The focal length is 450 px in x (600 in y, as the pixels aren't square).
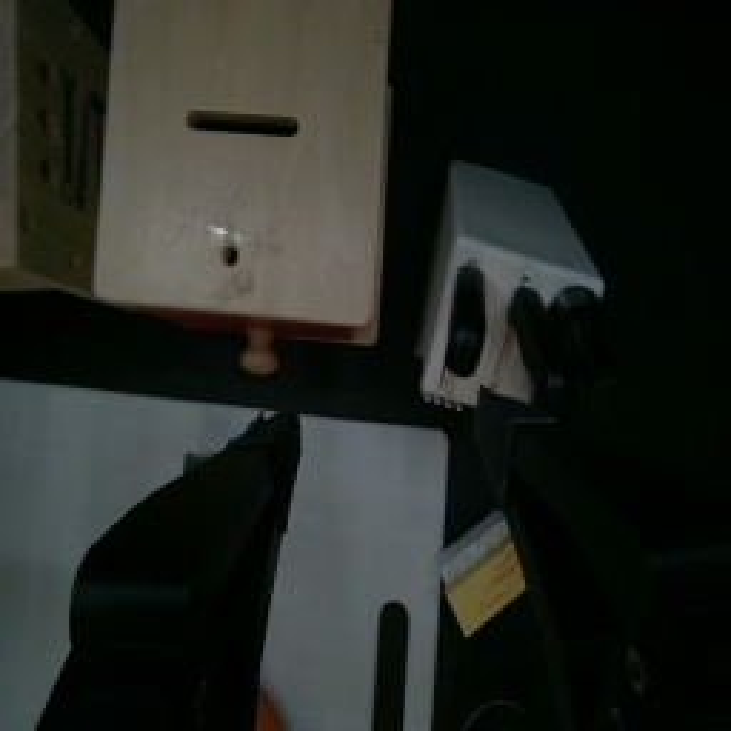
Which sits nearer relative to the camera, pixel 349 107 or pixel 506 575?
pixel 349 107

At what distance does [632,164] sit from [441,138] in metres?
0.147

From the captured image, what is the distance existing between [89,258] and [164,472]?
0.432 feet

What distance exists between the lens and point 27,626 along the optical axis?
0.352m

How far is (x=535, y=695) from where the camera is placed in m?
0.330

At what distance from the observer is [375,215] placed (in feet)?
0.775

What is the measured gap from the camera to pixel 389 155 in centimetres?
35.2

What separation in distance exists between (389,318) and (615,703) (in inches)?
10.91

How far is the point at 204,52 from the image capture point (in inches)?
9.53

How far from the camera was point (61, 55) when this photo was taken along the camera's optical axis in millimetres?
276

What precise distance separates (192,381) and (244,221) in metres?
0.152

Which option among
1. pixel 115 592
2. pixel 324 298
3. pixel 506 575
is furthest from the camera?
pixel 506 575

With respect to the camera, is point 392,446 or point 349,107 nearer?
point 349,107

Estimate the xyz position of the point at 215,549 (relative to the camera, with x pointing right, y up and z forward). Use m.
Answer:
(-0.027, -0.024, 0.078)

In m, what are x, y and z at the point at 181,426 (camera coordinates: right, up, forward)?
(-0.147, -0.038, 0.352)

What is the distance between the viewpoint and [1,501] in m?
0.358

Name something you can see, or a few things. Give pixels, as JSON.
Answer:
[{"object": "white block", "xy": [492, 278]}]

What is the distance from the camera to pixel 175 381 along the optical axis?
35.5 cm
